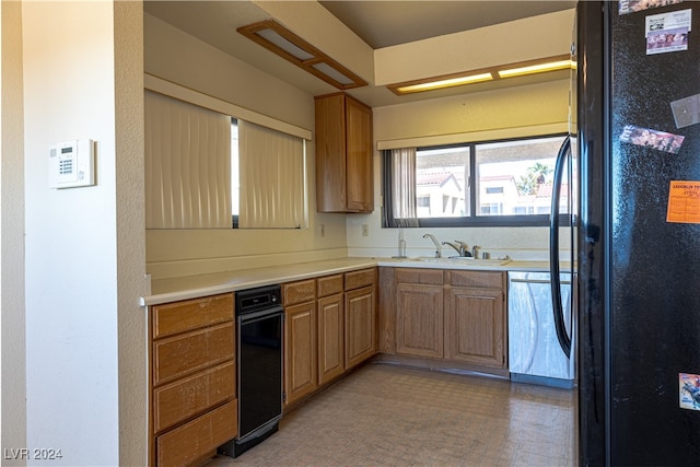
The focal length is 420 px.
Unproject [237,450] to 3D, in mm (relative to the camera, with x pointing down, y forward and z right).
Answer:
(1072, 2102, -555)

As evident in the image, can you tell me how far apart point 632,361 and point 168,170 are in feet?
7.60

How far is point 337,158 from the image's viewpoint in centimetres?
364

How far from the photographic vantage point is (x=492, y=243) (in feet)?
12.0

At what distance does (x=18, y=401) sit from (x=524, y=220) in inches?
136

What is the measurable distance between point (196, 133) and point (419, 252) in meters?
2.22

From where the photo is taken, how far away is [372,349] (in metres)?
3.42

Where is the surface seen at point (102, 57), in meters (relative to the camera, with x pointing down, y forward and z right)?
(-0.65, 1.57, -0.92)

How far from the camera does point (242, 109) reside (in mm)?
2924

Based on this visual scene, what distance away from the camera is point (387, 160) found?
4098 mm

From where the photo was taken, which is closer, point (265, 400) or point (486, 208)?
point (265, 400)

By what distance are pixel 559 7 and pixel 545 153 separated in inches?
43.1

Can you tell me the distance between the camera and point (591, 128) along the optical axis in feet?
3.41

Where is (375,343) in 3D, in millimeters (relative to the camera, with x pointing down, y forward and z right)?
(904, 3475, 210)

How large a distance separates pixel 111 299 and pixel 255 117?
1840 millimetres

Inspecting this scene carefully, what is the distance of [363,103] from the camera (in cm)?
394

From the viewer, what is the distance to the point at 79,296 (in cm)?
165

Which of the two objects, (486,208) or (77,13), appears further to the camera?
(486,208)

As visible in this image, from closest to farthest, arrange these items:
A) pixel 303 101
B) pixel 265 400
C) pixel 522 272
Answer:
pixel 265 400 → pixel 522 272 → pixel 303 101

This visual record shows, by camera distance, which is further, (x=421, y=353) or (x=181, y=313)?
(x=421, y=353)

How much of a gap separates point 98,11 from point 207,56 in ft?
3.73

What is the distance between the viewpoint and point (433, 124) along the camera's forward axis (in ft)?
12.7

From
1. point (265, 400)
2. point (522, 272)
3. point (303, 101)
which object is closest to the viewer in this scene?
point (265, 400)
